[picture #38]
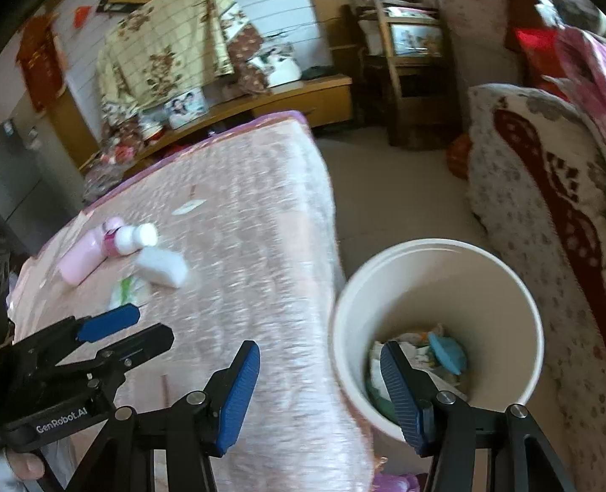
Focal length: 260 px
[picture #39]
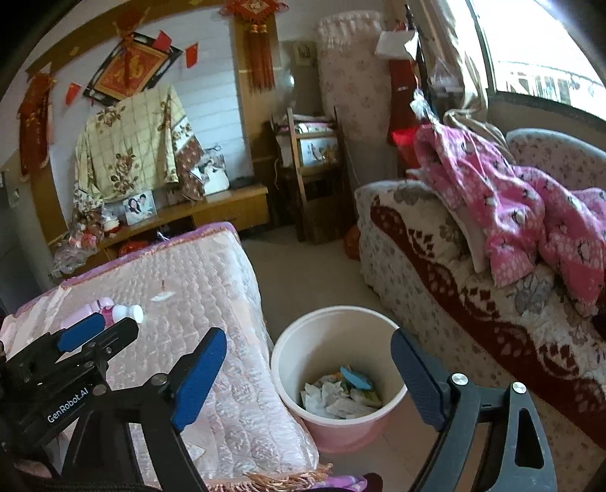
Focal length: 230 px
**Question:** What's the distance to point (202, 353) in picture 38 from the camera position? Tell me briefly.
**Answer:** It's roughly 0.209 m from the lens.

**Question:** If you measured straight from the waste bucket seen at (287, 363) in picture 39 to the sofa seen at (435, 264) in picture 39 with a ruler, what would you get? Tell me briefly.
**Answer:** Roughly 0.455 m in a straight line.

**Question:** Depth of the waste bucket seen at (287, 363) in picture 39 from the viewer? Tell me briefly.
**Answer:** 0.472 m.

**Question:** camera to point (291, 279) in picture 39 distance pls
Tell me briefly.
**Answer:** That's 1.302 m.

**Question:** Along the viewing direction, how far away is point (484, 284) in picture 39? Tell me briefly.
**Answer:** Looks like 0.441 m.

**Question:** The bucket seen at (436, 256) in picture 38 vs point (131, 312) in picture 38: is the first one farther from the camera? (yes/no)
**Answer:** Yes.

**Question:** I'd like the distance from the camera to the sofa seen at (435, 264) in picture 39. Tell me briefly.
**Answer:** The depth is 0.566 m.

